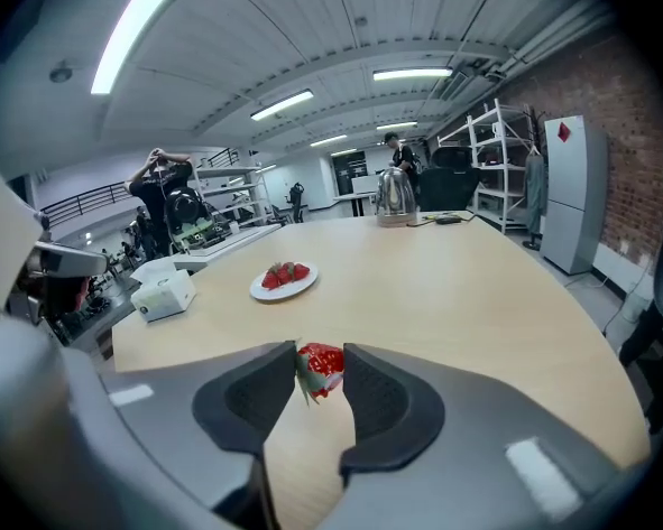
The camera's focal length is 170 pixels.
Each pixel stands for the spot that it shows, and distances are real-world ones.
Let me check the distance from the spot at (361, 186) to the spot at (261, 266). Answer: 242.5 centimetres.
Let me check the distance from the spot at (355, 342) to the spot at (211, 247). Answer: 85.0 centimetres.
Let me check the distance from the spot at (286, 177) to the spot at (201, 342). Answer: 611.1 centimetres.
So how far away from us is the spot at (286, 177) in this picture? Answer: 529.8 centimetres.
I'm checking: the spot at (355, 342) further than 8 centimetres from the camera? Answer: Yes.
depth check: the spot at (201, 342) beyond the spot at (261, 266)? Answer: No.
